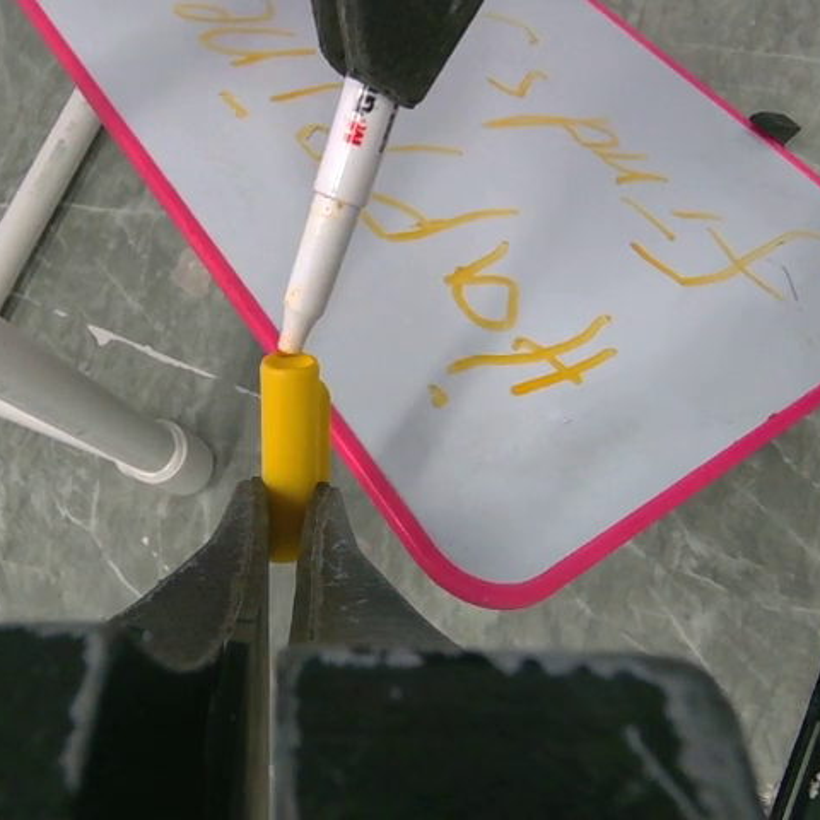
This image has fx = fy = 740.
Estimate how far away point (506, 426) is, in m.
0.22
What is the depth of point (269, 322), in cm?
22.1
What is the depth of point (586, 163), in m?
0.31
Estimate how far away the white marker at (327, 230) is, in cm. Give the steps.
True span: about 4.7 cm
Edges: (290, 352), (371, 91)
Apparent span = sqrt((371 - 290)^2 + (352 - 91)^2) = 273 px
Depth = focal length * true span / apparent span = 740 * 4.7 / 273 = 12.7 cm
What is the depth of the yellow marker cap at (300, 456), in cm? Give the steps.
True span: about 1.3 cm
Edges: (261, 457), (328, 456)
Apparent span = sqrt((328 - 261)^2 + (457 - 456)^2) = 67 px
Depth = focal length * true span / apparent span = 740 * 1.3 / 67 = 14.4 cm
